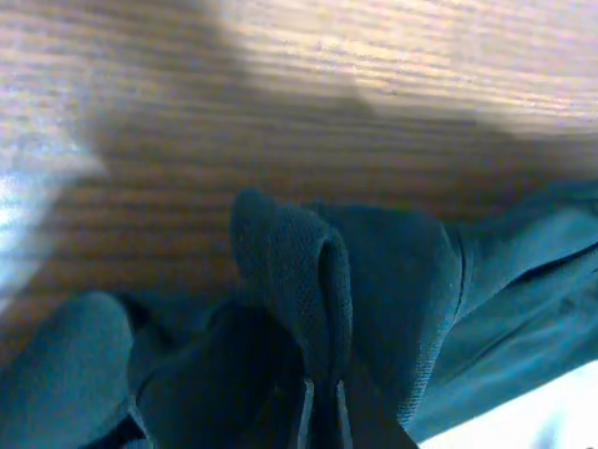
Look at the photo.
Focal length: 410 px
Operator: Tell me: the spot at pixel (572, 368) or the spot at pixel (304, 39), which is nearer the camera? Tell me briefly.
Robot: Looks like the spot at pixel (304, 39).
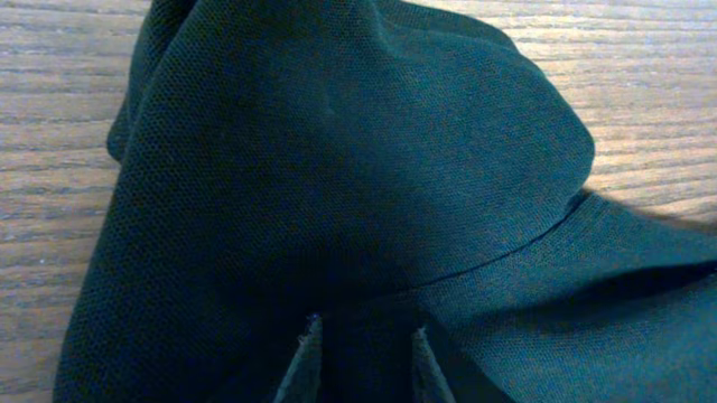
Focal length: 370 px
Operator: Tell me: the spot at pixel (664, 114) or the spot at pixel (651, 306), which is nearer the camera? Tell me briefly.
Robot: Looks like the spot at pixel (651, 306).
